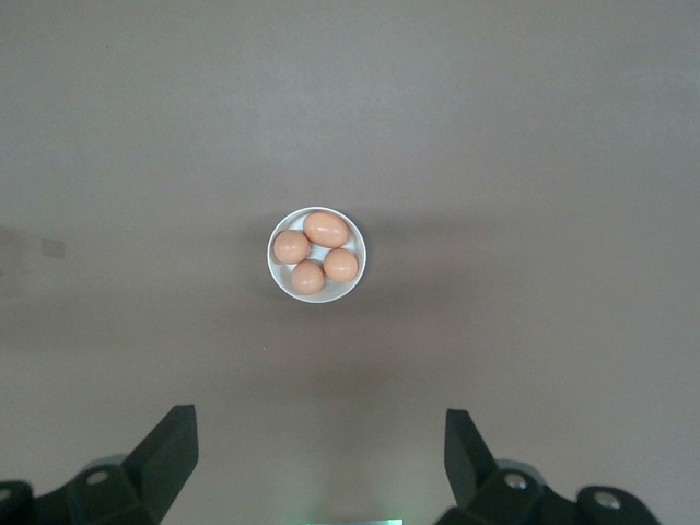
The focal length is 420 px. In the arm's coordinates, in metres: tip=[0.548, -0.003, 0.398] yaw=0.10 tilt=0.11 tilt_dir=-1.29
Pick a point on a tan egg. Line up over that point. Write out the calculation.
Tan egg: pixel (326, 230)
Where the gripper would land: (335, 247)
Offset right in the image: about -0.010 m
Offset up in the image: about 0.023 m
Image right, in the arm's axes = (cos(yaw), sin(yaw)) = (cos(0.10), sin(0.10)) = (0.995, 0.100)
Image up, in the arm's axes = (-sin(yaw), cos(yaw)) = (-0.100, 0.995)
Move = offset right * image right + offset up * image up = -0.010 * (0.995, 0.100) + 0.023 * (-0.100, 0.995) = (-0.012, 0.022) m
New position = tip + move = (0.548, -0.003) + (-0.012, 0.022) = (0.536, 0.019) m
Distance to move = sqrt((-0.012)^2 + 0.022^2) = 0.025 m
Lined up before moving (within 0.02 m)? 0.025 >= 0.02, so no
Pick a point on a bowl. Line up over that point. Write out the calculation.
Bowl: pixel (334, 290)
Where the gripper would land: (335, 247)
Offset right in the image: about -0.002 m
Offset up in the image: about -0.053 m
Image right, in the arm's axes = (cos(yaw), sin(yaw)) = (cos(0.10), sin(0.10)) = (0.995, 0.100)
Image up, in the arm's axes = (-sin(yaw), cos(yaw)) = (-0.100, 0.995)
Move = offset right * image right + offset up * image up = -0.002 * (0.995, 0.100) + (-0.053) * (-0.100, 0.995) = (0.003, -0.053) m
New position = tip + move = (0.548, -0.003) + (0.003, -0.053) = (0.551, -0.056) m
Distance to move = sqrt(0.003^2 + (-0.053)^2) = 0.053 m
Lined up before moving (within 0.02 m)? 0.053 >= 0.02, so no
